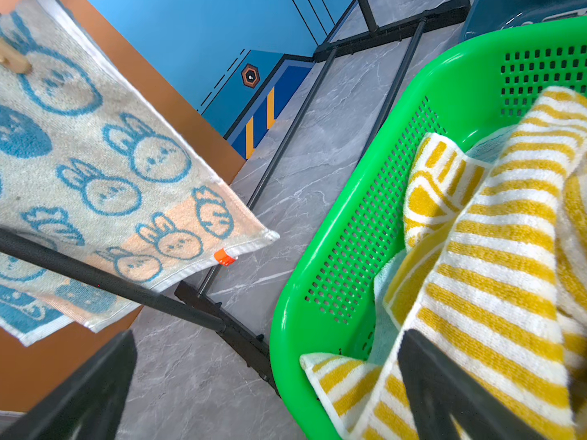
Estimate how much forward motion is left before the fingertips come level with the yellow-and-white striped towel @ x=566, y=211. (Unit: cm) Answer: The yellow-and-white striped towel @ x=566, y=211 lies ahead of the gripper tips, along the gripper axis, by 7.6 cm.
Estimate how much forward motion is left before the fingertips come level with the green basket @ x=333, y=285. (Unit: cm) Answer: The green basket @ x=333, y=285 lies ahead of the gripper tips, along the gripper axis, by 14.4 cm.
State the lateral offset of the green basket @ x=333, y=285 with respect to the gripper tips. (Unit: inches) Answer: The side-to-side move that centers the gripper on the green basket @ x=333, y=285 is 2.5 in to the right.
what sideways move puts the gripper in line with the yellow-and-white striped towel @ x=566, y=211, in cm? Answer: For the fingers to line up with the yellow-and-white striped towel @ x=566, y=211, the hand should shift 17.3 cm to the right.
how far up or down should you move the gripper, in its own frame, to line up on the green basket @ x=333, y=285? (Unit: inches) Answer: For the arm to point straight at the green basket @ x=333, y=285, its up/down shift in gripper coordinates is 4.6 in down.
